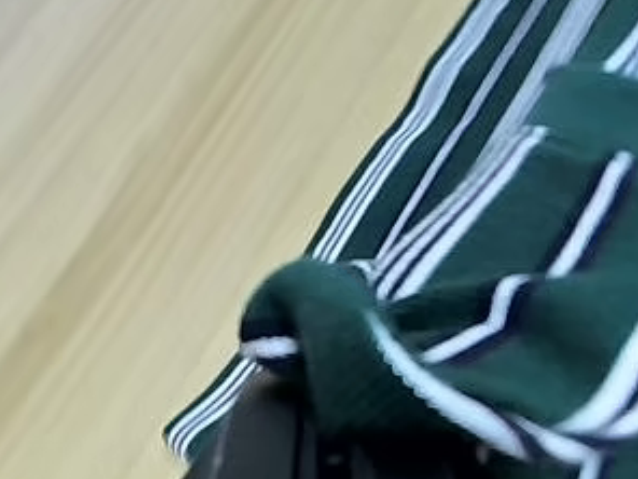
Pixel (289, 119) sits 30.3 cm from the camera.
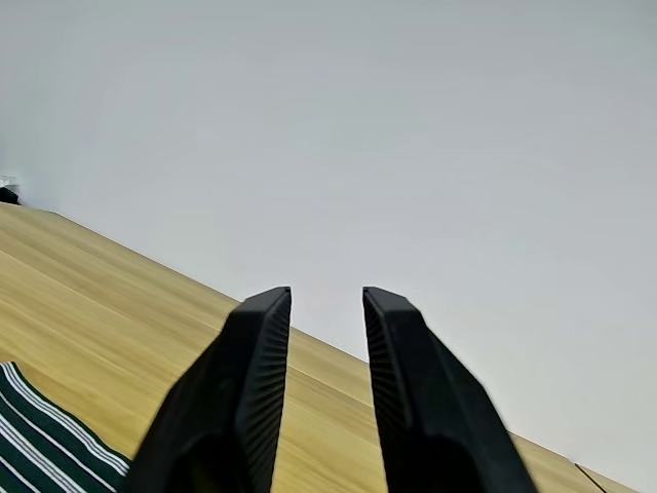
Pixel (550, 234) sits 57.1 cm from the camera.
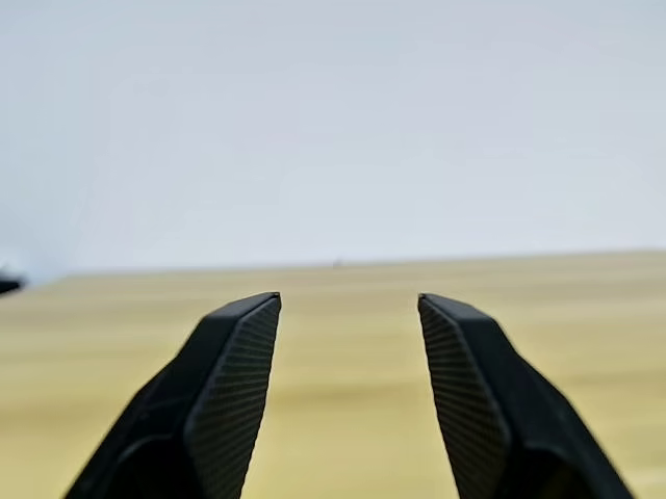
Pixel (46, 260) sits 71.6 cm from the camera.
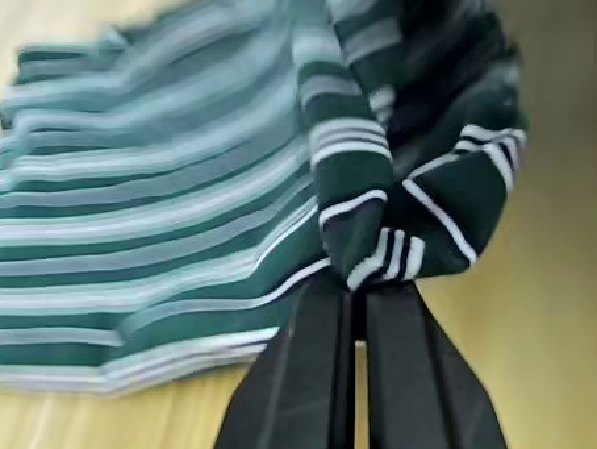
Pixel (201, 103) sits 21.5 cm from the camera.
